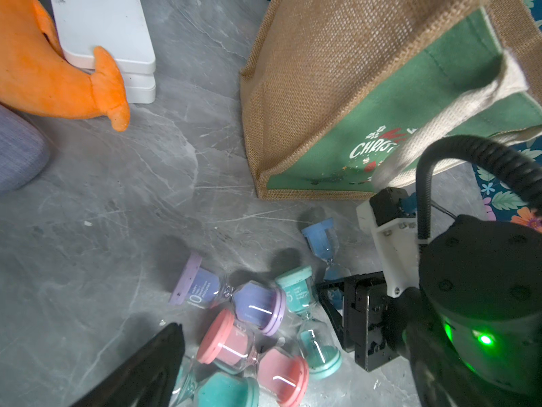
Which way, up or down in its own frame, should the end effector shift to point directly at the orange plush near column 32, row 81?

up

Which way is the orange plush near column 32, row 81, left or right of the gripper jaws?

left

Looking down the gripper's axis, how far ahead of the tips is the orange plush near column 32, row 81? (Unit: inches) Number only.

5.0

